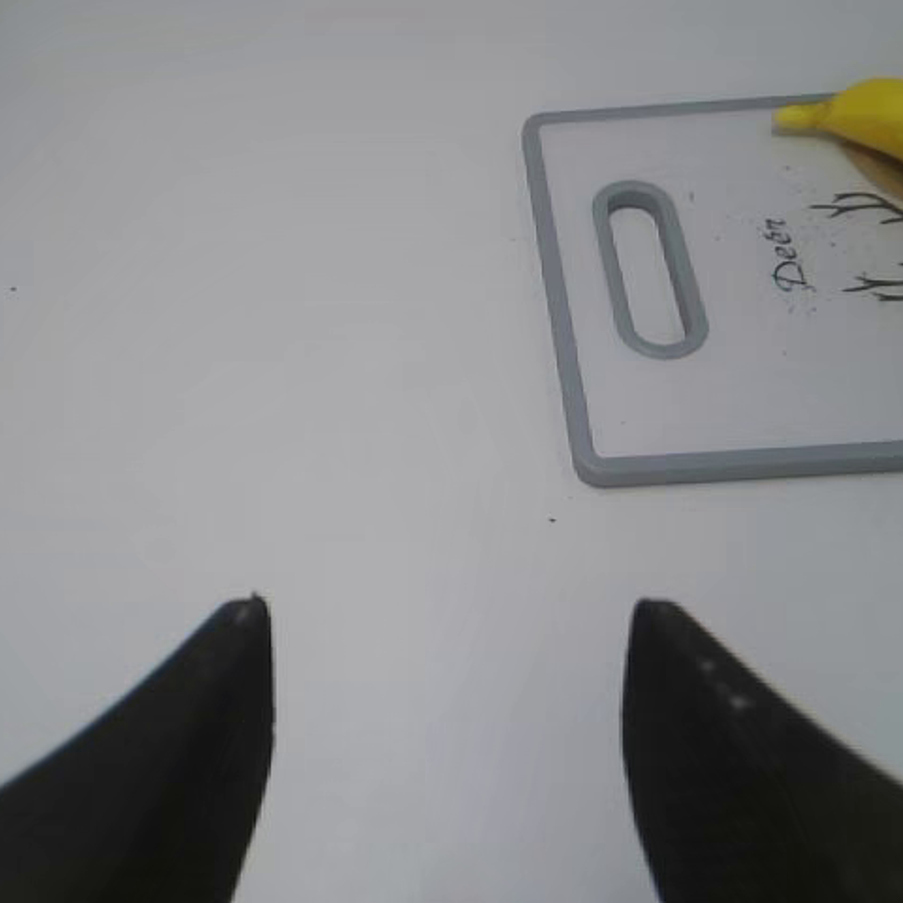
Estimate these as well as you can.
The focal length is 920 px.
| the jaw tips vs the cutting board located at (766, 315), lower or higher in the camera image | lower |
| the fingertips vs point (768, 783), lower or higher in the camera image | higher |
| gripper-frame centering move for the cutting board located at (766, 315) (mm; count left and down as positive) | (-146, 27) |
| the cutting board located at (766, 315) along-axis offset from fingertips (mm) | 306 |
